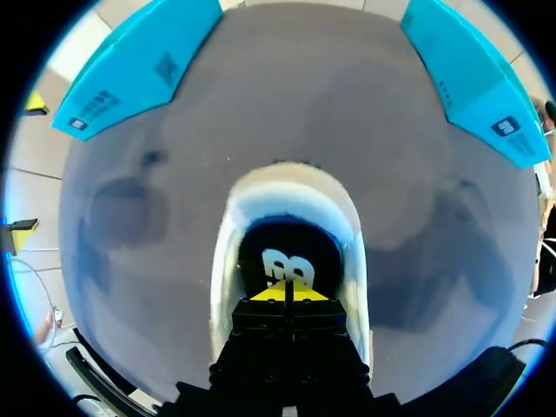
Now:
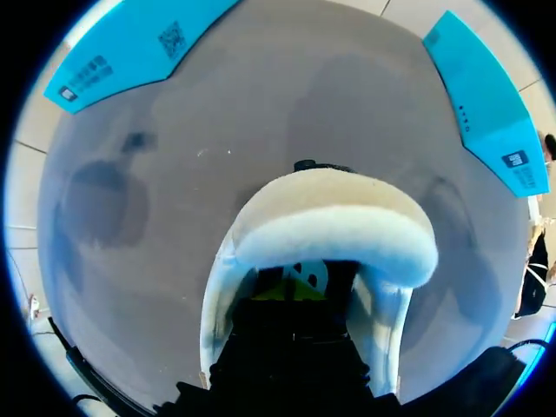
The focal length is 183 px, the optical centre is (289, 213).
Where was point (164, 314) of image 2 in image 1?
[185, 299]
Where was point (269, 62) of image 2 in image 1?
[255, 77]
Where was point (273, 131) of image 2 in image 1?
[263, 137]
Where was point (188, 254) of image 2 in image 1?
[204, 244]
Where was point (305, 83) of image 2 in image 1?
[287, 91]
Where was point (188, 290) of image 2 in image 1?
[205, 275]
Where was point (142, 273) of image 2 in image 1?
[165, 265]
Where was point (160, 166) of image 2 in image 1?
[175, 176]
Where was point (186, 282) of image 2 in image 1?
[203, 268]
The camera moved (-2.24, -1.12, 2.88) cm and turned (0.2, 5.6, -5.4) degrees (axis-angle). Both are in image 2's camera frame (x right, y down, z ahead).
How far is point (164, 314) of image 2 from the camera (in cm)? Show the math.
Same point in image 1: (185, 299)
Lens distortion: too large to triangulate
Depth by eye ~ 12.8 cm
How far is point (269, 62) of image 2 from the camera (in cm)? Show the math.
Same point in image 1: (255, 77)
Lens distortion: too large to triangulate
Depth by eye ~ 14.8 cm
